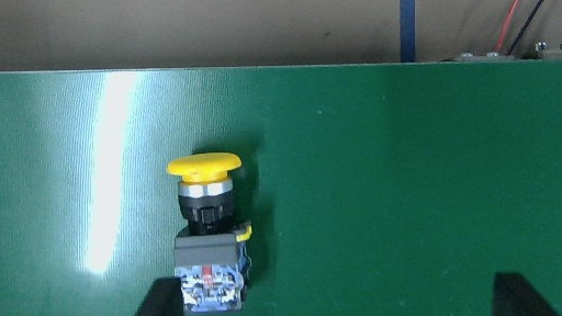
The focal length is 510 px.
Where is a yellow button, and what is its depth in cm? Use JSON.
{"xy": [209, 168], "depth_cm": 26.5}
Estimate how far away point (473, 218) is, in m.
0.280
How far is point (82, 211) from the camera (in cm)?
29.3
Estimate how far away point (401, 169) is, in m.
0.283
